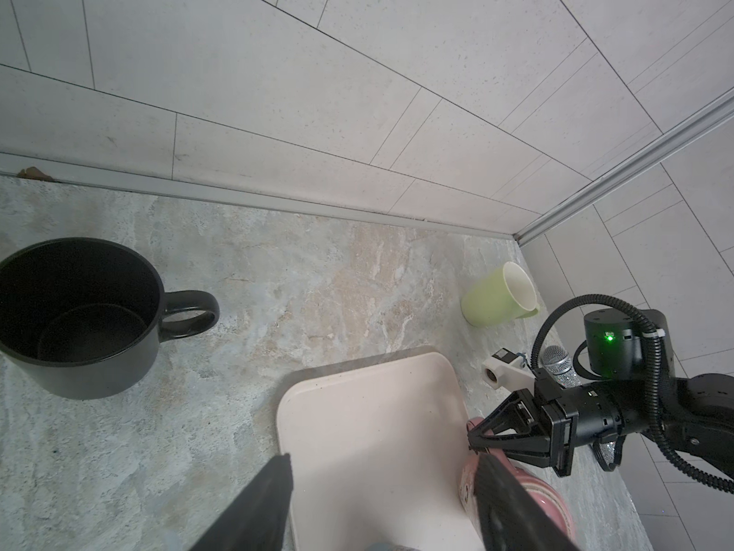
1. The black mug within 0.6 m of the fingers' ends? Reply YES or NO.
YES.
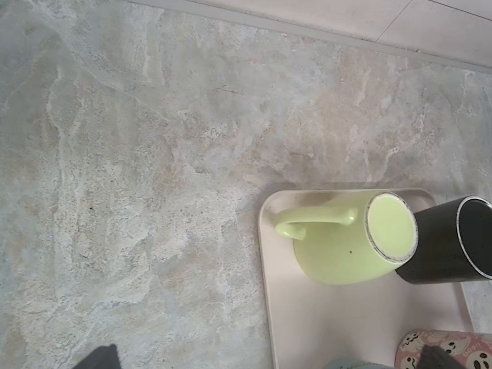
2. The black mug within 0.6 m of the fingers' ends? Reply YES or NO.
YES.
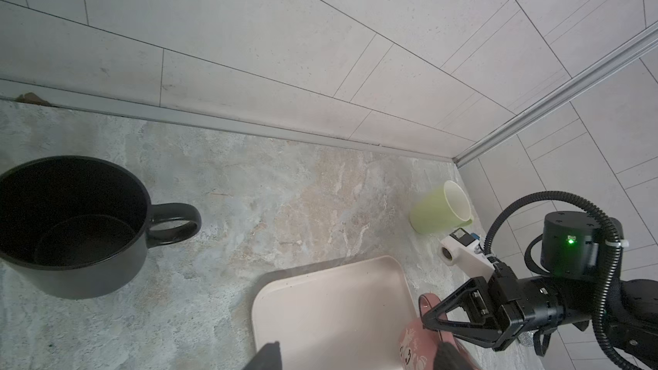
3. The handle @ (166, 212) within 0.1 m of the fingers' ends? Reply YES or NO.
NO.
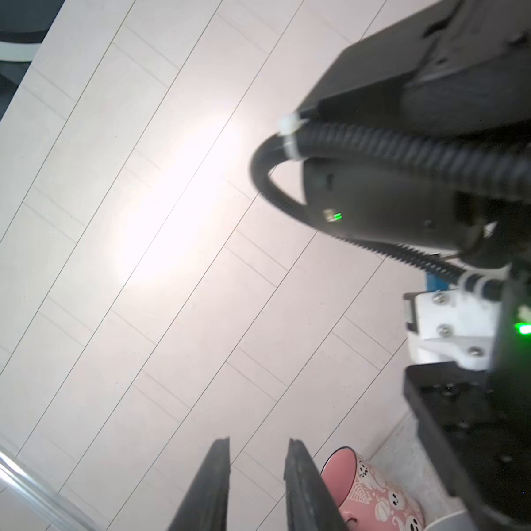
4. The pink ghost mug within 0.2 m of the fingers' ends? Reply YES or NO.
NO.
